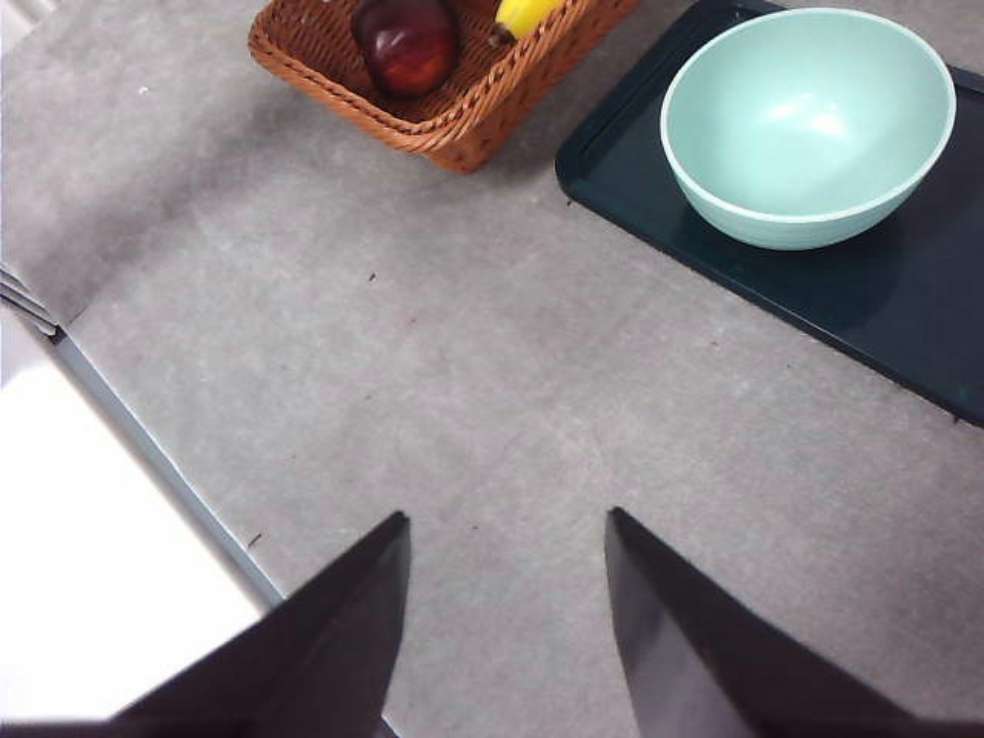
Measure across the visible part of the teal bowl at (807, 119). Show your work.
True size ≈ 12.1 cm
Opposite edges: (682, 187), (939, 58)
Size in pixels = √((939 − 682)² + (187 − 58)²) = 288 px
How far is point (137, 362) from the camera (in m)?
0.427
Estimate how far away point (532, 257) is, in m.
0.382
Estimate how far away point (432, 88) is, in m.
0.430
